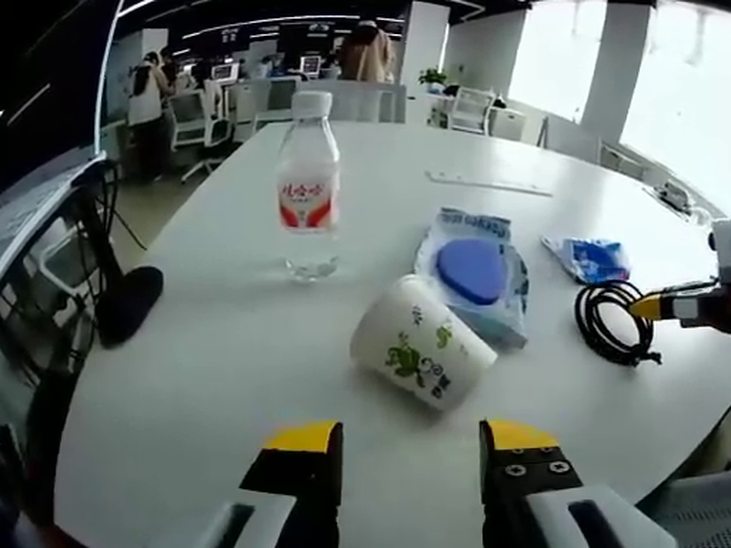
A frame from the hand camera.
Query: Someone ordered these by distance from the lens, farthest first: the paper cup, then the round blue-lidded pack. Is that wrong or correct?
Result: wrong
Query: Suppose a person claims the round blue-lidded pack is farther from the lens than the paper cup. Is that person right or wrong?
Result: right
